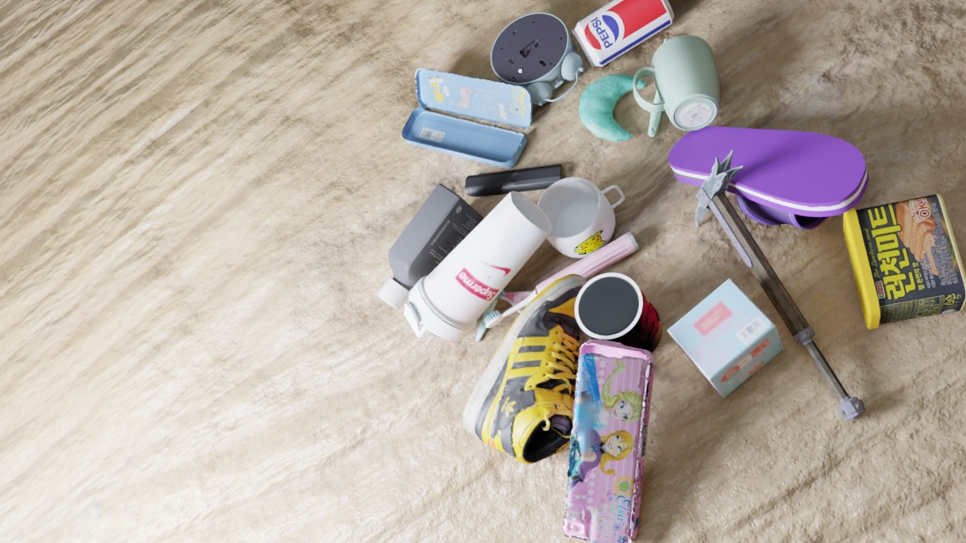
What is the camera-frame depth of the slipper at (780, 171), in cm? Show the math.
Opposite edges: (670, 166), (867, 186)
Physical size parallel to the image plane ≈ 24.1 cm
Size in pixels = √((867 - 670)² + (186 - 166)²) = 198 px
Focal length ≈ 810 px
Distance from the camera = focal length × physical size / size in pixels = 810 × 24.1 / 198 = 98.6 cm
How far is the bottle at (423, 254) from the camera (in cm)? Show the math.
Opposite edges: (466, 202), (378, 295)
Physical size parallel to the image plane ≈ 17.7 cm
Size in pixels = √((466 - 378)² + (295 - 202)²) = 128 px
Distance from the camera = focal length × physical size / size in pixels = 810 × 17.7 / 128 = 112.0 cm
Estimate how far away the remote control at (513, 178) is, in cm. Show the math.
Opposite edges: (465, 187), (563, 174)
Physical size parallel to the image plane ≈ 14.0 cm
Size in pixels = √((563 - 465)² + (187 - 174)²) = 99 px
Distance from the camera = focal length × physical size / size in pixels = 810 × 14.0 / 99 = 114.5 cm
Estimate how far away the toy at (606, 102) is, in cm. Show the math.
Opposite edges: (611, 74), (610, 141)
Physical size parallel to the image plane ≈ 9.3 cm
Size in pixels = √((611 - 610)² + (141 - 74)²) = 67 px
Distance from the camera = focal length × physical size / size in pixels = 810 × 9.3 / 67 = 112.4 cm
